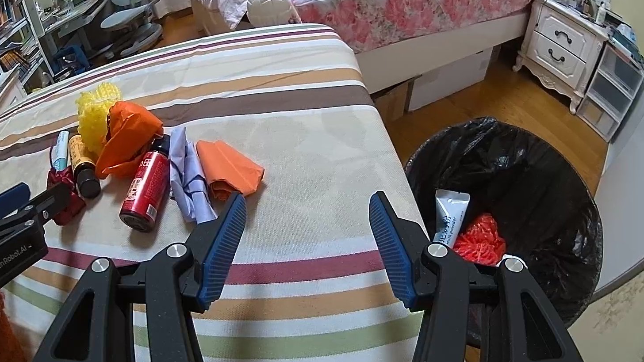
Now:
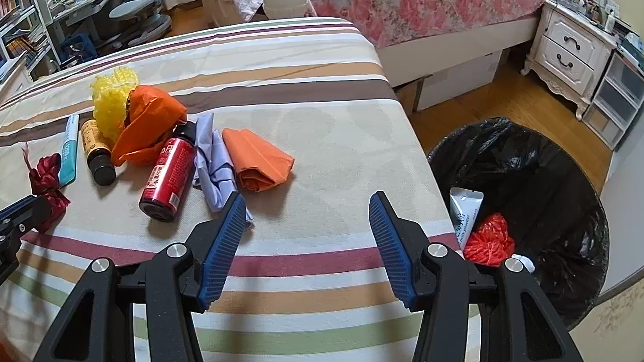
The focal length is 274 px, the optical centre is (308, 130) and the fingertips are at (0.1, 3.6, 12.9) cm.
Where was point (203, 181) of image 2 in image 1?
[176, 193]
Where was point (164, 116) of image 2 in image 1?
[141, 130]
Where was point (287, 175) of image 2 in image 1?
[257, 185]
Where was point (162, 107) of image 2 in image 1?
[139, 122]
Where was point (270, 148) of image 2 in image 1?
[242, 159]
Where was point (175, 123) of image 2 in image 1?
[153, 137]
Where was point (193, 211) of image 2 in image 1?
[171, 222]
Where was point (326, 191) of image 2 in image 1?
[296, 200]
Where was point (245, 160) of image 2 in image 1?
[215, 172]
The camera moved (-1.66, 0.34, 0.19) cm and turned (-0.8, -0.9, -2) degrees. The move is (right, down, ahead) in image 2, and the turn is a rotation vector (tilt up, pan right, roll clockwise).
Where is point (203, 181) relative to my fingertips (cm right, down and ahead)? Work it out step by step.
Same point in image 1: (176, 193)
Lens distortion: too large to triangulate
Depth by eye ≈ 13.8 cm
Right of the camera ≈ -5.7 cm
Down from the camera ≈ 2.8 cm
From the fingertips = (right, down, depth) - fingertips = (-5.7, 2.8, 13.8) - (0.1, 3.6, 12.9) = (-5.8, -0.8, 0.9) cm
Would the fingertips close on that exact spot? no
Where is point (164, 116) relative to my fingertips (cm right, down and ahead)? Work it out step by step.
Same point in image 1: (141, 130)
Lens distortion: too large to triangulate
Depth by eye ≈ 16.0 cm
Right of the camera ≈ -9.4 cm
Down from the camera ≈ -0.9 cm
From the fingertips = (right, down, depth) - fingertips = (-9.4, -0.9, 16.0) - (0.1, 3.6, 12.9) = (-9.5, -4.5, 3.1) cm
Would the fingertips close on that exact spot? no
